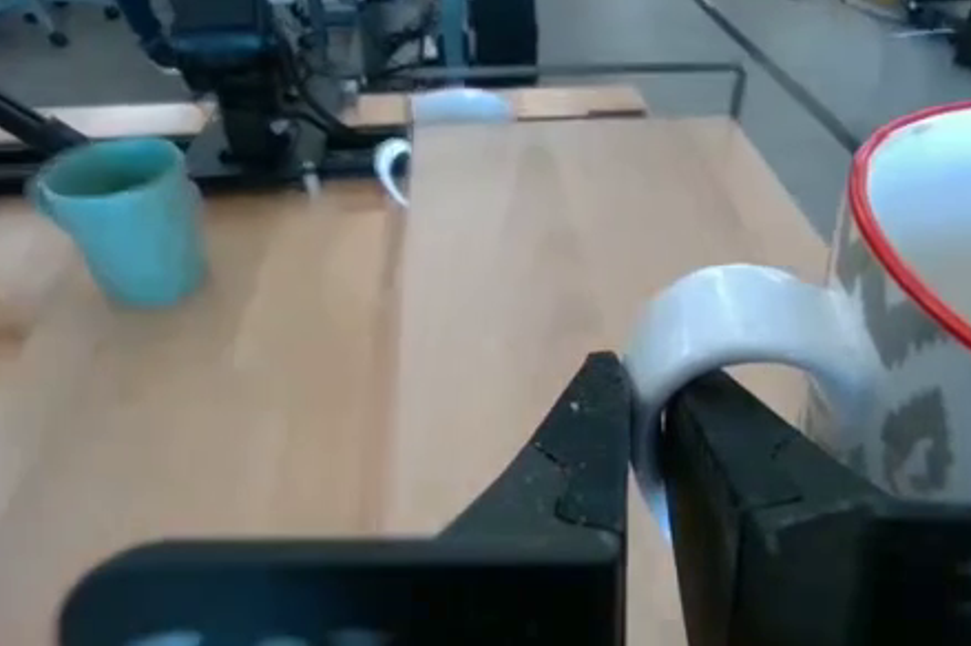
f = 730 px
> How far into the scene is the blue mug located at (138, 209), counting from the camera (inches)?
18.6
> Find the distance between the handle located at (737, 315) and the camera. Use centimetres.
9.3
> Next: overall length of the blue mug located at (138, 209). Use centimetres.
12.4
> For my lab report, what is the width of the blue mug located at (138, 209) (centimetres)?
8.6
